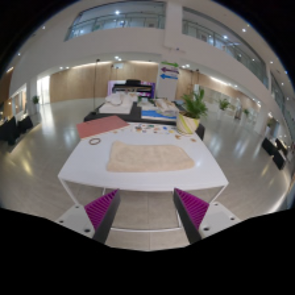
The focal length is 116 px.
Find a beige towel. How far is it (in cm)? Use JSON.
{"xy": [146, 157], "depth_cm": 53.9}
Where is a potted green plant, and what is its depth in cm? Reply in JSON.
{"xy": [191, 112], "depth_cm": 72.8}
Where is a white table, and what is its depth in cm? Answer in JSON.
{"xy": [92, 173], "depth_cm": 43.6}
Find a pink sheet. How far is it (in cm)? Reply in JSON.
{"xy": [100, 128], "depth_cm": 75.7}
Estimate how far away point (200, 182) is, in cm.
45.8
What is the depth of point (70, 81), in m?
4.487
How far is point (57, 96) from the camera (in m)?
4.810
